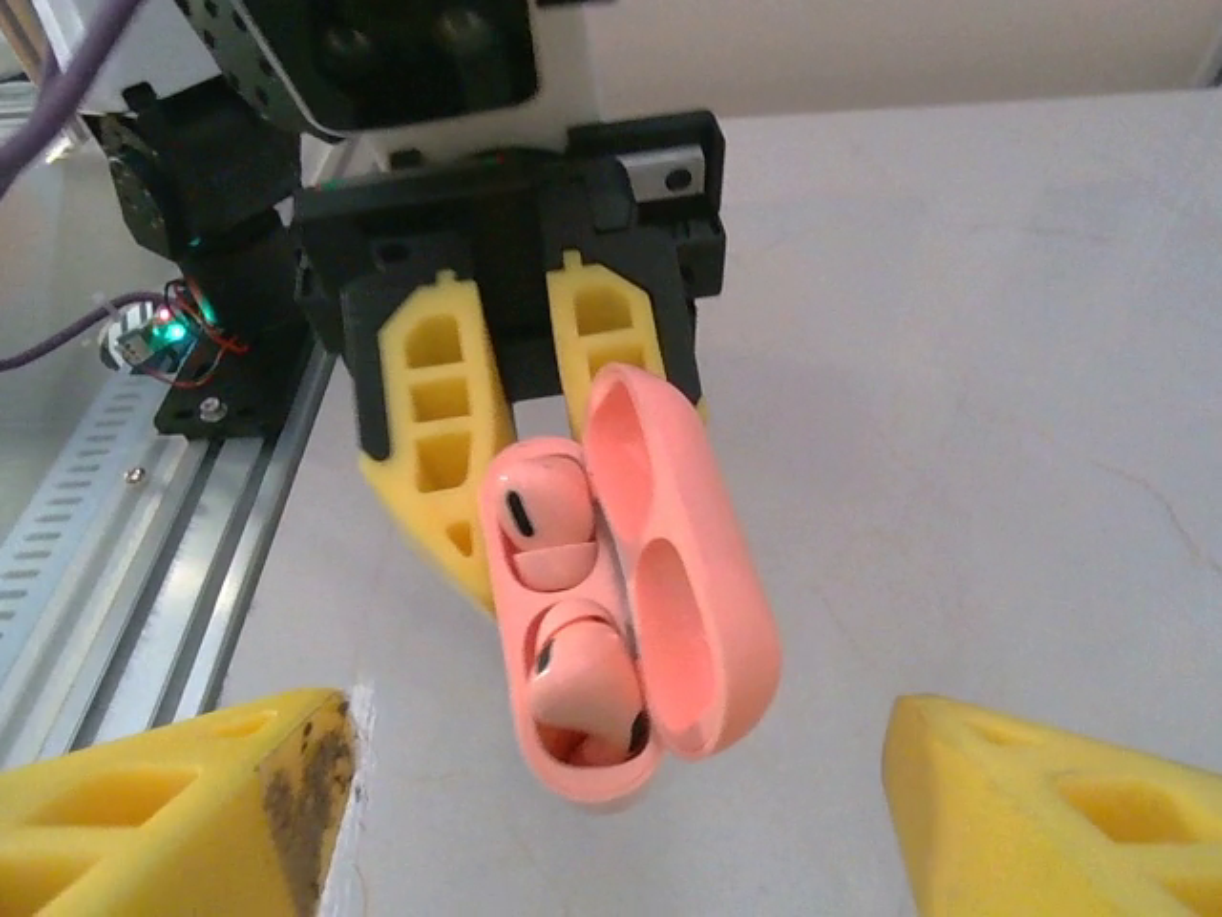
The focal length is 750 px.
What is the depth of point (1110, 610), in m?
0.301
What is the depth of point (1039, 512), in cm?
33.5
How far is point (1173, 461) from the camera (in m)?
0.350
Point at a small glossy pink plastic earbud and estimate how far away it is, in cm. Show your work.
Location: (583, 688)
Opposite edges: (562, 627), (607, 765)
Size in pixels = √((607 - 562)² + (765 - 627)²) = 145 px
Real size ≈ 2.1 cm
Distance from the camera = focal length · real size / size in pixels = 750 · 2.1 / 145 = 10.9 cm
